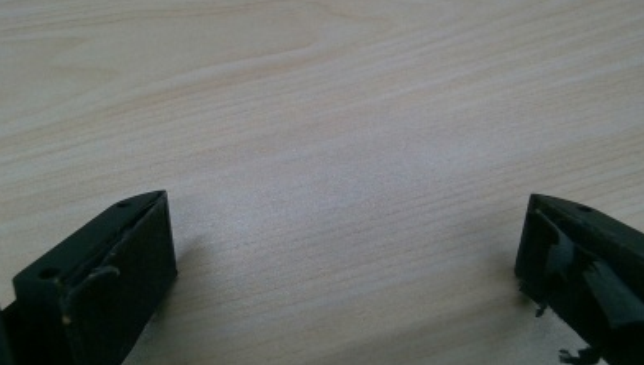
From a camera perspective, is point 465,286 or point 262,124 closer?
point 465,286

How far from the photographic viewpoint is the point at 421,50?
13.5cm

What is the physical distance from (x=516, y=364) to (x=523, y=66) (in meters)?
0.101

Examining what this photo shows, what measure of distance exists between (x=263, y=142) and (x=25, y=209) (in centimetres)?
7.4

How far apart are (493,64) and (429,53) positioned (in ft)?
0.077

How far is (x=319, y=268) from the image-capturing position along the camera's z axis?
0.319ft

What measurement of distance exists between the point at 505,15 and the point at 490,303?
0.373 feet

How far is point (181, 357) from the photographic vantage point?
8.7 cm

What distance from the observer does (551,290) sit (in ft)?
0.249

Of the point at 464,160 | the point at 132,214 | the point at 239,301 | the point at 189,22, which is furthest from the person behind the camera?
the point at 189,22

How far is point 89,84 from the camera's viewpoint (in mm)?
126

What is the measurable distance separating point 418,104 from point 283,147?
0.159ft

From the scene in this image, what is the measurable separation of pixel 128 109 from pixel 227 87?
0.034 meters

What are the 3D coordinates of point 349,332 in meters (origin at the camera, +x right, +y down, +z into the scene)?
(0.007, 0.038, 0.090)

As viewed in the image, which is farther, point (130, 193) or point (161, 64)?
point (161, 64)

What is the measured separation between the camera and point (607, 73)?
0.429ft

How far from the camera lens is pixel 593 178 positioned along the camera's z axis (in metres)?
0.111

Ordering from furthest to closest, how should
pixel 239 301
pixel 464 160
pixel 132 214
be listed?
pixel 464 160 → pixel 239 301 → pixel 132 214

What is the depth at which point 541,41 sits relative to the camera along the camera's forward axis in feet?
0.451

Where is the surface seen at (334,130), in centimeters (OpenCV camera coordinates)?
(0.4, -1.7, 11.8)

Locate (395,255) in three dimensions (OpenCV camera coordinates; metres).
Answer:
(0.020, 0.020, 0.099)

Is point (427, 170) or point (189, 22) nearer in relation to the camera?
point (427, 170)

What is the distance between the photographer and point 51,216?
0.103m
